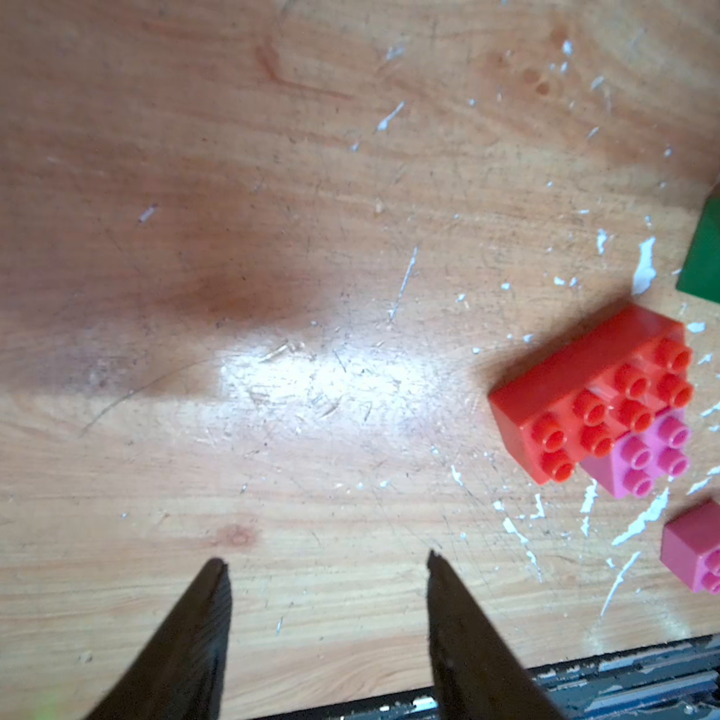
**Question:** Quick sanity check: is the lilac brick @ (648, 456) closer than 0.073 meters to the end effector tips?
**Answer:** No.

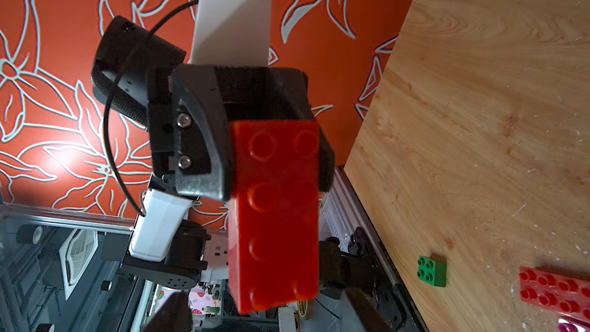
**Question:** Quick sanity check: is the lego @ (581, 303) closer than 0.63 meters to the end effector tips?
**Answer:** Yes.

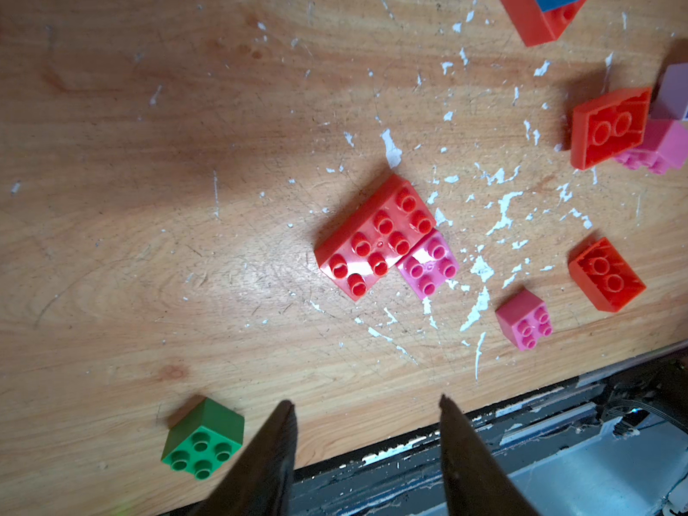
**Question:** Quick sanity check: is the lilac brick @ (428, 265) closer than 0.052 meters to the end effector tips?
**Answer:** No.

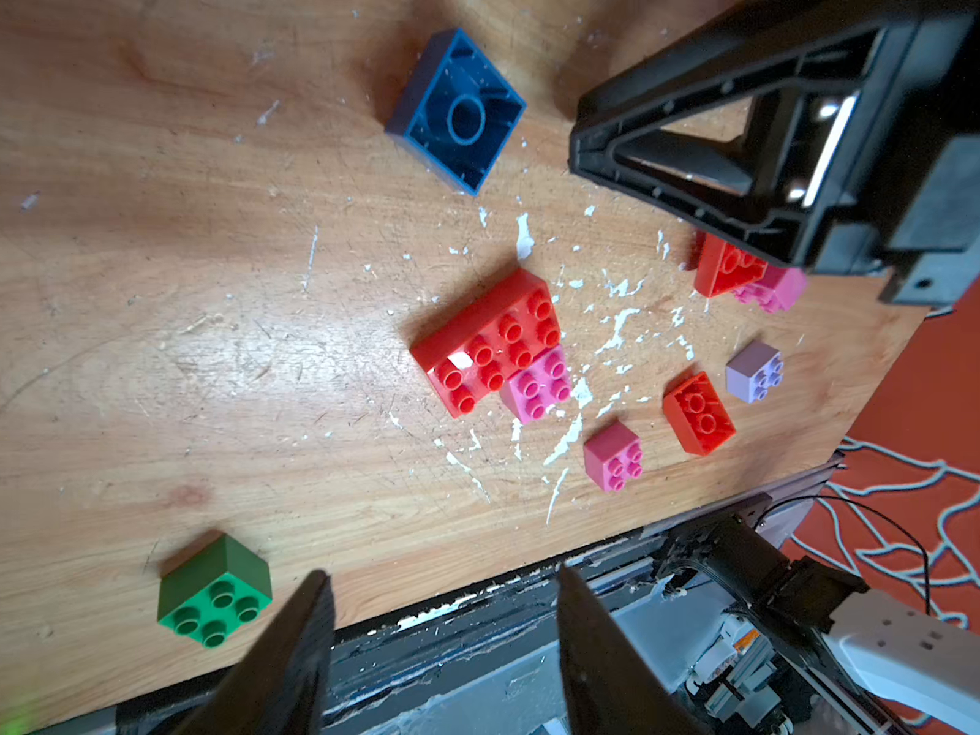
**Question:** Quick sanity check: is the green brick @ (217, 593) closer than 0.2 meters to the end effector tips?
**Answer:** Yes.

